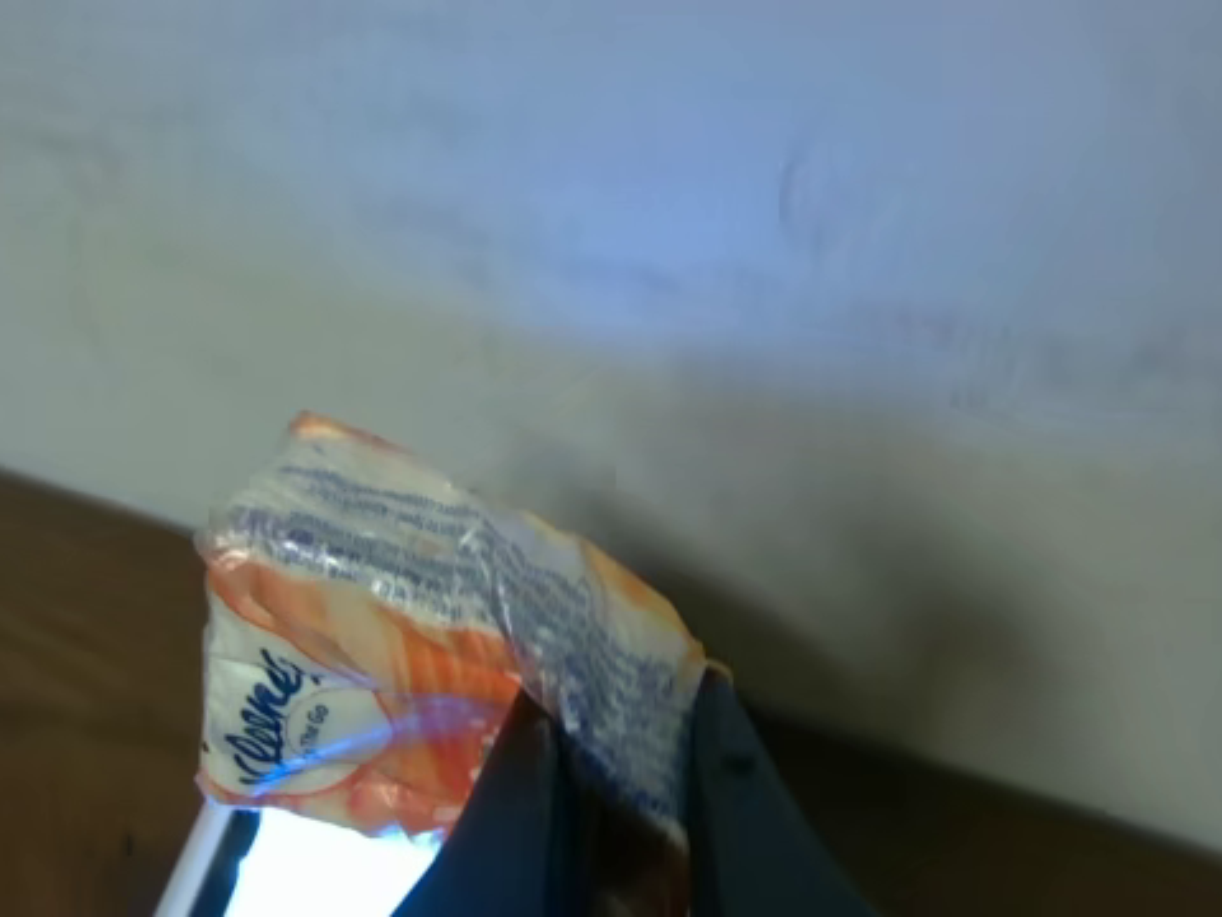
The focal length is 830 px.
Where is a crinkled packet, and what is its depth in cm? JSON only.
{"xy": [408, 602], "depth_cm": 8.2}
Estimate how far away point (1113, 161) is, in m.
0.121
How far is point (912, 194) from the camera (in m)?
0.134
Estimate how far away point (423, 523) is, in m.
0.087
